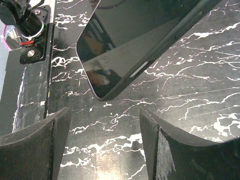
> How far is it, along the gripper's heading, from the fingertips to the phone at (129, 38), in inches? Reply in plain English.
To be level with the phone at (129, 38), the gripper must still advance 0.8 in.
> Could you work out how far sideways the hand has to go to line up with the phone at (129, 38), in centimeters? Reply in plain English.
Centering the tool tip on the phone at (129, 38) calls for a sideways translation of 2.0 cm to the right.
